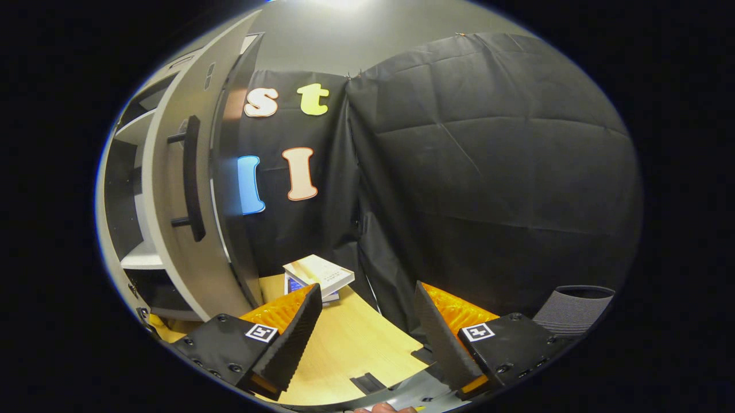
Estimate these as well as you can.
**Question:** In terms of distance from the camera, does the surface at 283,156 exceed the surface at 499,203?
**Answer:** Yes

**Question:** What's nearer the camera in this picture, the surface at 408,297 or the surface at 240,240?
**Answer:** The surface at 240,240

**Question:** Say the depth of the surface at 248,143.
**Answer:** Approx. 67.0 cm

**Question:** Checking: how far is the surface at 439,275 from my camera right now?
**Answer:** Approx. 69.0 cm

